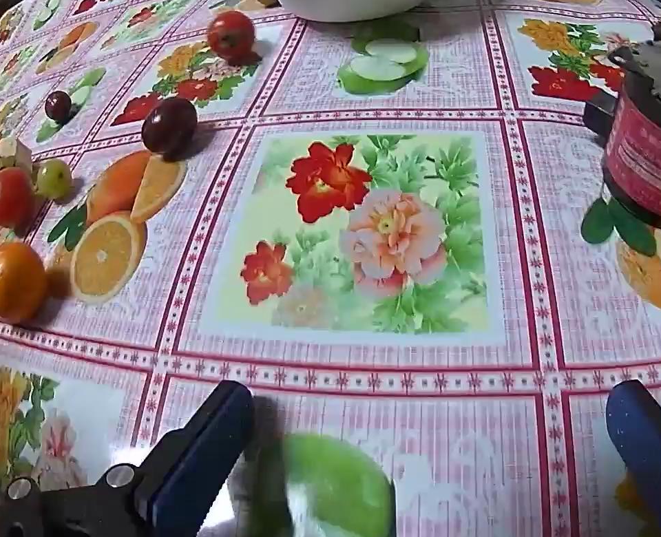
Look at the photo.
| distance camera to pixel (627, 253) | 125 millimetres. |
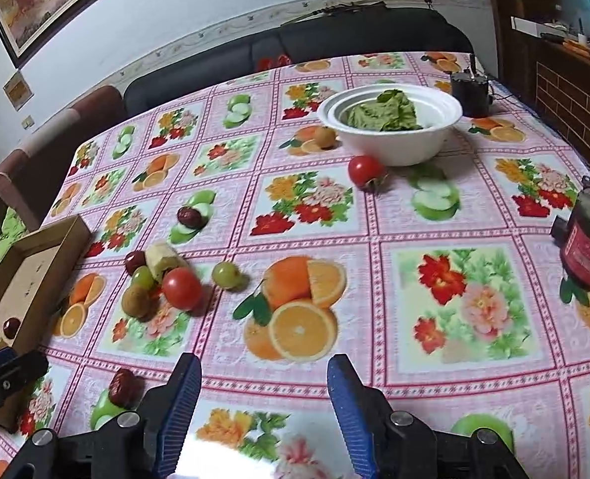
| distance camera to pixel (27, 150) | 997 millimetres. |
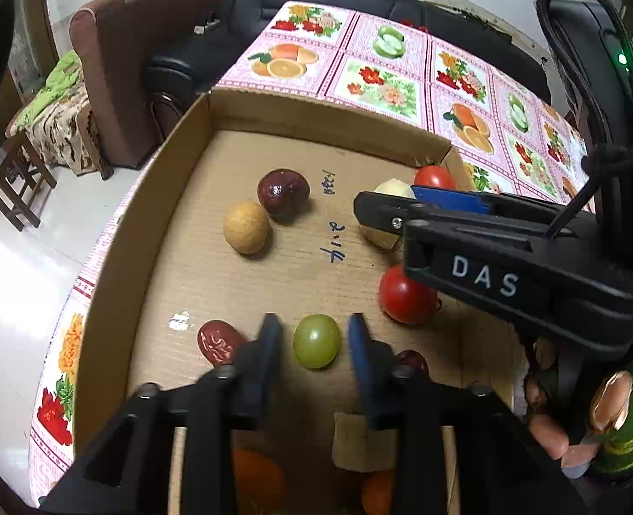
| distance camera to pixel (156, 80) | 794 millimetres. |
